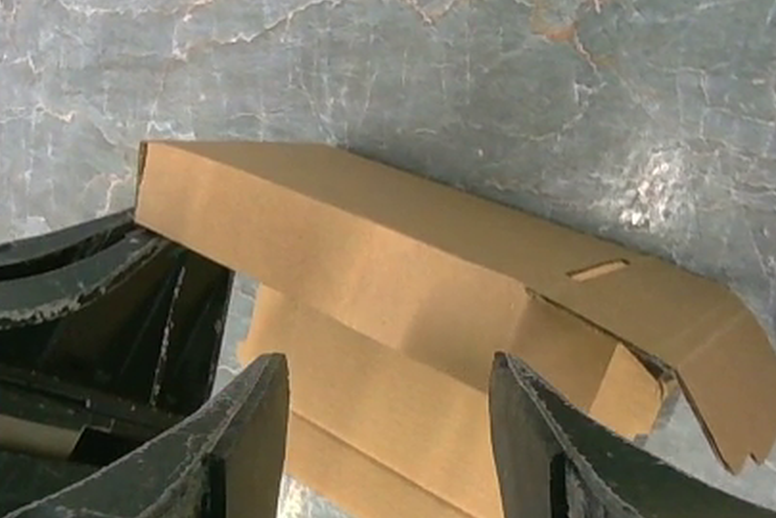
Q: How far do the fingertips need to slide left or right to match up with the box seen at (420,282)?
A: 0.8 centimeters to the right or so.
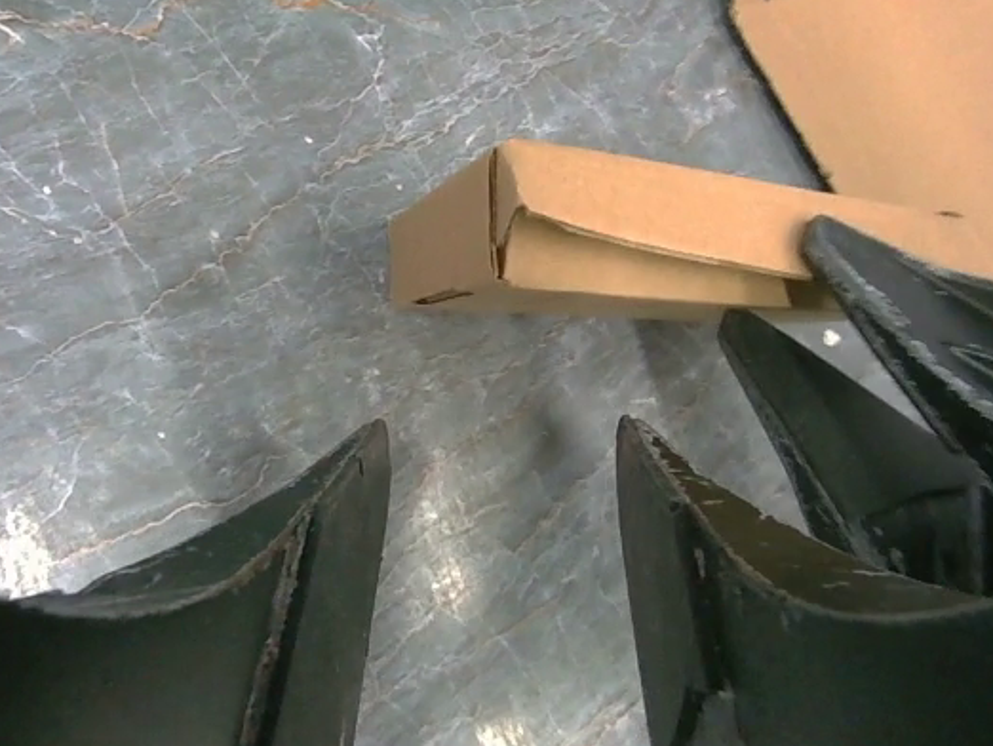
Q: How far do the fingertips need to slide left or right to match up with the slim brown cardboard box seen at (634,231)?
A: 2.7 centimeters to the right or so.
